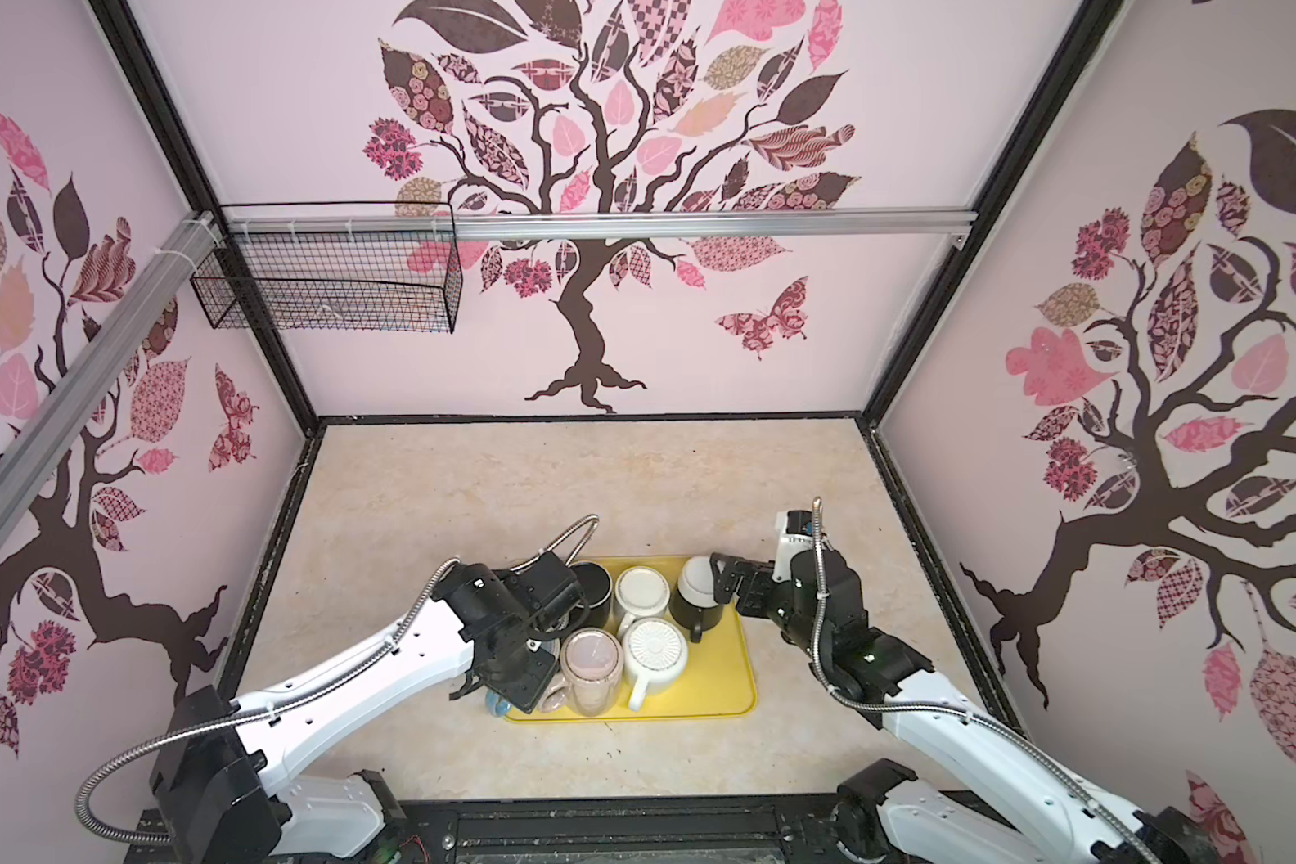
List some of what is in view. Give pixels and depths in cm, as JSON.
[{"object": "black wire basket", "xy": [270, 264], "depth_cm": 96.6}]
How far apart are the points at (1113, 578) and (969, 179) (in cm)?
62.4
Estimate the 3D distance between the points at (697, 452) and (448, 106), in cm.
72.7
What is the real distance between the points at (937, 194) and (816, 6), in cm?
37.2
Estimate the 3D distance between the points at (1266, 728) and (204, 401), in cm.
130.3
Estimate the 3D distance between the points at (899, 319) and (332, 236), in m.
1.026
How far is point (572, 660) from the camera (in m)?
0.784
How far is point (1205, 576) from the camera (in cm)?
63.5
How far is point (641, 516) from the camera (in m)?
1.086
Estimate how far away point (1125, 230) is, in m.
0.719
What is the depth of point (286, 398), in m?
1.178
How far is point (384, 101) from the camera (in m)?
0.815
